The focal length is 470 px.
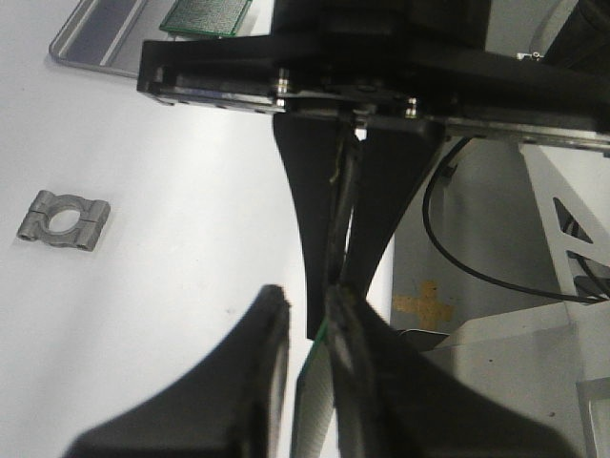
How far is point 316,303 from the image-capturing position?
0.169 m

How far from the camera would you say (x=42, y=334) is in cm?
30.7

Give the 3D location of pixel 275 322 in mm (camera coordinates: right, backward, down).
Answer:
(-6, -92, 22)

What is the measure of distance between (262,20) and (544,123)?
0.398 metres

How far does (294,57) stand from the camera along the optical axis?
13.7 cm

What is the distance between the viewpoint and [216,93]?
0.152m

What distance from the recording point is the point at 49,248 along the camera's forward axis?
1.110ft

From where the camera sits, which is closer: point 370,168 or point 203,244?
point 370,168

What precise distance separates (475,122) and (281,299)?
9.3 centimetres

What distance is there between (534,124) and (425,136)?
3.5 centimetres

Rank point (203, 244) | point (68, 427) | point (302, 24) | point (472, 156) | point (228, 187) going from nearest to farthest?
point (302, 24), point (68, 427), point (203, 244), point (228, 187), point (472, 156)

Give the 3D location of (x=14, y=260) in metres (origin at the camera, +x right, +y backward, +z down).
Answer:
(-0.203, -0.331, 0.035)

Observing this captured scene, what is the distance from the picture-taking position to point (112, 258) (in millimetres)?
339

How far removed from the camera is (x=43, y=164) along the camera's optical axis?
37.3 cm

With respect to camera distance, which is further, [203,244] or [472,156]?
[472,156]

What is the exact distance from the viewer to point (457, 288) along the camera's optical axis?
119.1 centimetres

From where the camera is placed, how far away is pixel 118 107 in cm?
41.1

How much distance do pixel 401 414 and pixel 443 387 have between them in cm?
1.1

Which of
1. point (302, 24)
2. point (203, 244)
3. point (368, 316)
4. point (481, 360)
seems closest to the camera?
point (368, 316)

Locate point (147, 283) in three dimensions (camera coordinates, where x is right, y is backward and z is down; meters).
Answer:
(-0.111, -0.331, 0.052)

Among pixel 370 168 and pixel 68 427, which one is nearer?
pixel 370 168

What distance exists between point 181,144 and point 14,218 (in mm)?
134

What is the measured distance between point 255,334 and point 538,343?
2.045ft
